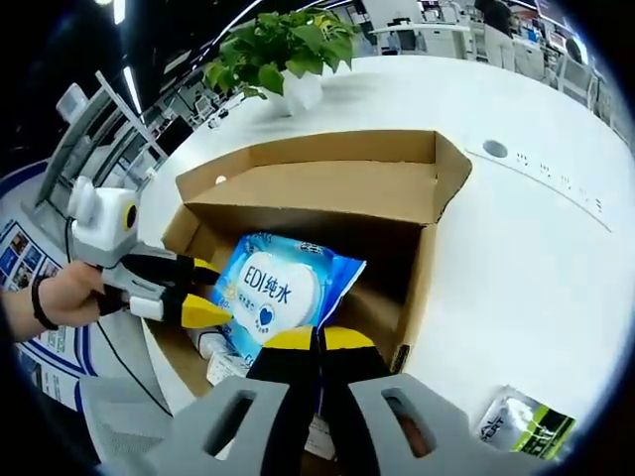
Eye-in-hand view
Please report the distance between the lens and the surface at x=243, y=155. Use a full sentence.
The distance between the lens and the surface at x=243, y=155 is 32.4 cm.
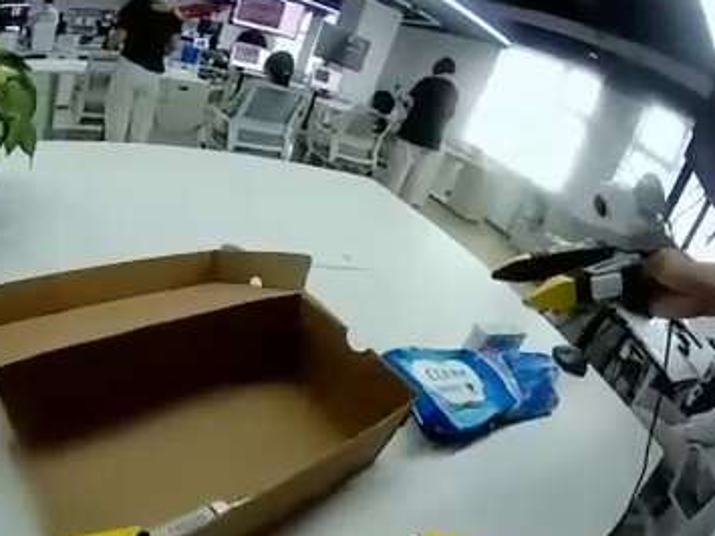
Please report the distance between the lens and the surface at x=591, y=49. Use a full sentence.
The distance between the lens and the surface at x=591, y=49 is 389.3 cm.
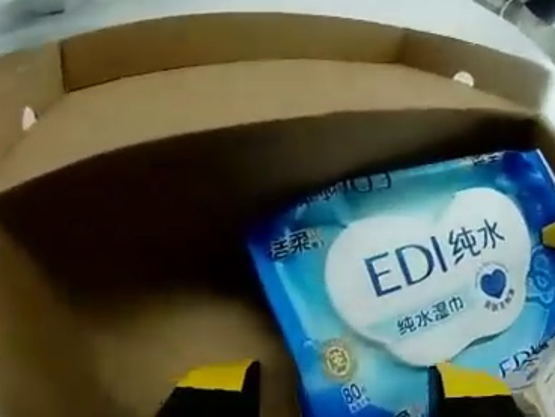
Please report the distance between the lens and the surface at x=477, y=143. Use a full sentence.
The distance between the lens and the surface at x=477, y=143 is 15.3 cm.
